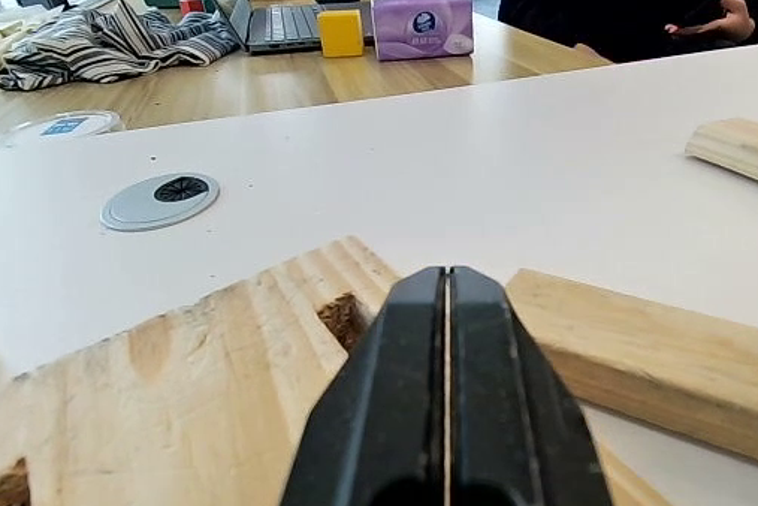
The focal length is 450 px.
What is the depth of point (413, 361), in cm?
6.6
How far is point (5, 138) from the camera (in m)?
0.36
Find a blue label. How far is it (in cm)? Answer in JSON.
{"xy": [60, 127], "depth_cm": 37.2}
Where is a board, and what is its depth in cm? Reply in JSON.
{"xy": [739, 388], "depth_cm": 12.3}
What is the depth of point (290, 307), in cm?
14.9
